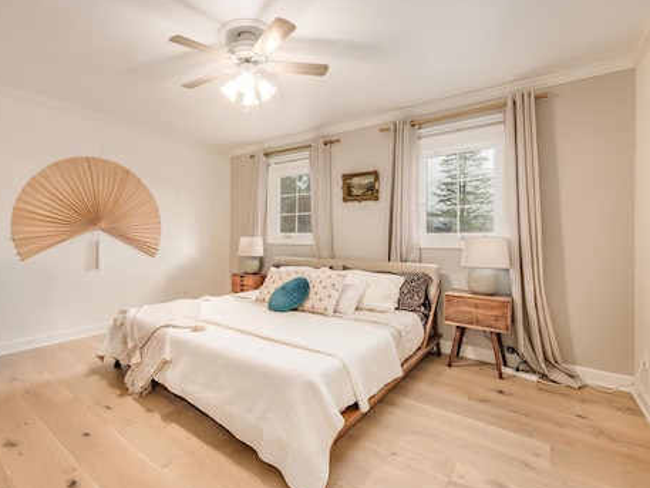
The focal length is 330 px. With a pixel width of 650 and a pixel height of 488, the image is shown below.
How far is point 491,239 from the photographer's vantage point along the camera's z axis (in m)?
2.87

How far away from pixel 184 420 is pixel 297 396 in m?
0.91

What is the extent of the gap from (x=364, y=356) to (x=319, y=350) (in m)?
0.30

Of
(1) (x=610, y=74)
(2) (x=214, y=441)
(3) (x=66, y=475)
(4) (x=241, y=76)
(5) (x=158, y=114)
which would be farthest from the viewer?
(5) (x=158, y=114)

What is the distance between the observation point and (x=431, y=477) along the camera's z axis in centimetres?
169

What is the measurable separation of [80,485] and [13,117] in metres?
3.15

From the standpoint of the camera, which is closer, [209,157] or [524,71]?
[524,71]

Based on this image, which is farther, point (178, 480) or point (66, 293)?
point (66, 293)

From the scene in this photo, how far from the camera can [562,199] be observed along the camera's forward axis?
9.84 feet

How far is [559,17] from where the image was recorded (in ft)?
7.29

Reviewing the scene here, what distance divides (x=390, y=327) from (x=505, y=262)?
41.6 inches

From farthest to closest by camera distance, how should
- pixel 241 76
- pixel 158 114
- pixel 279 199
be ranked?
pixel 279 199 → pixel 158 114 → pixel 241 76

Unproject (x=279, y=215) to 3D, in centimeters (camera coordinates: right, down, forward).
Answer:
(-68, -40, 455)

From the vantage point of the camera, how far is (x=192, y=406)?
208 centimetres

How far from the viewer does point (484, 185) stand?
330 centimetres

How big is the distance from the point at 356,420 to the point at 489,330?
1.51 meters

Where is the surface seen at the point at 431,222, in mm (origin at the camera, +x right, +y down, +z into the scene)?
(998, -214, 3510)

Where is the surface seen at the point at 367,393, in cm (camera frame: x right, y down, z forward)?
(21, 85, 197)

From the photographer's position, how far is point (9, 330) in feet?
8.68

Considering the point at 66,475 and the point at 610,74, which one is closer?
the point at 66,475

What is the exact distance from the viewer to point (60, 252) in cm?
301

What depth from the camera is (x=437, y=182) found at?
3486mm

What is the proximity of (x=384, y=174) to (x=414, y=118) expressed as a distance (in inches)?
23.5
